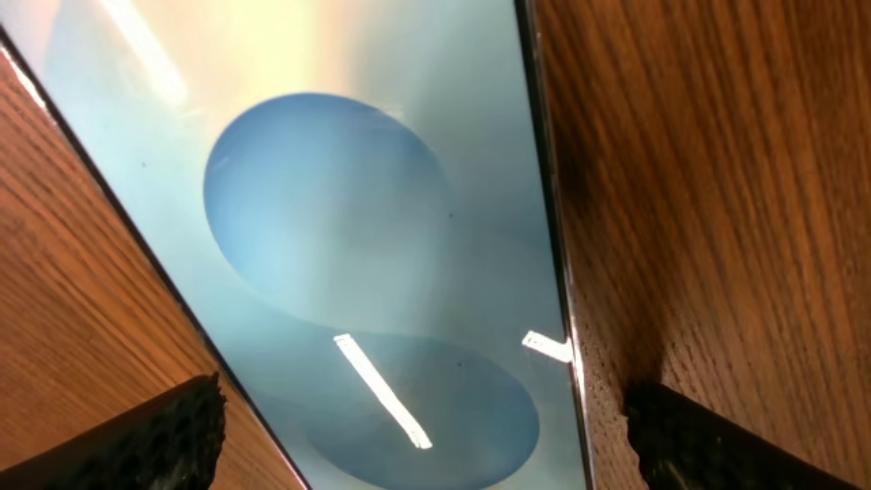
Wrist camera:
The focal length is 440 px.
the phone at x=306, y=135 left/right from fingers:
Left by 0.8in
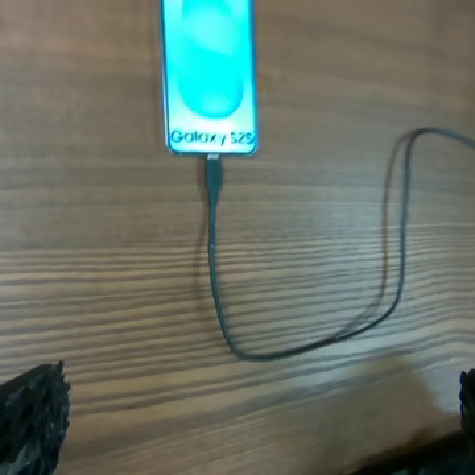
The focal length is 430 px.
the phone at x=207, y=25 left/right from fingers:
Left by 1.9in
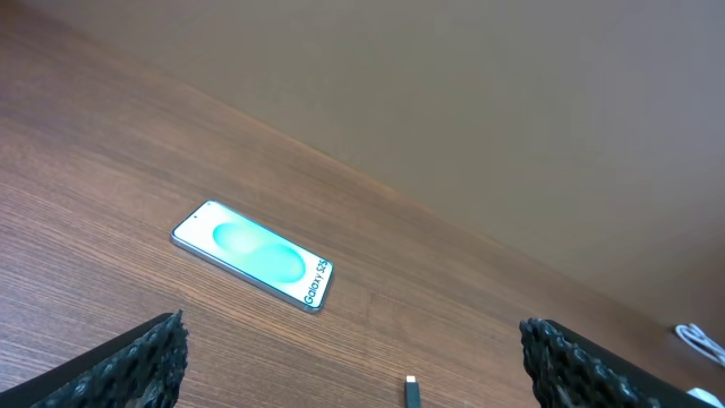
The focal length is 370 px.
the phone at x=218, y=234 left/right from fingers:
Left by 5.3in
